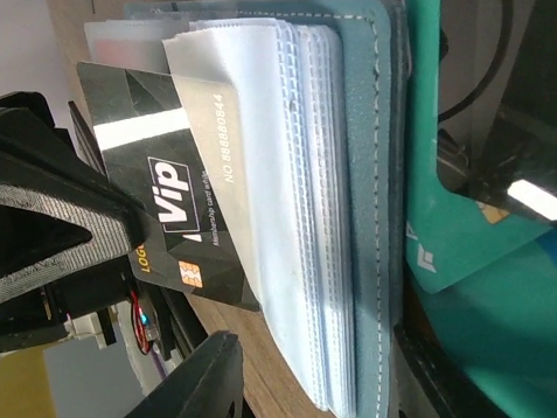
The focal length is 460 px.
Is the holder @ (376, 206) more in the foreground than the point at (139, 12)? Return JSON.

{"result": true}

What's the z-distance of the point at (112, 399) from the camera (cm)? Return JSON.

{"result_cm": 354.4}

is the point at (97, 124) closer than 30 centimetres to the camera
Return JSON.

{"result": true}

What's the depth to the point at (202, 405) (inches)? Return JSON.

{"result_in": 2.8}

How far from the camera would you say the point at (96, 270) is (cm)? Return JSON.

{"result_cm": 41.1}

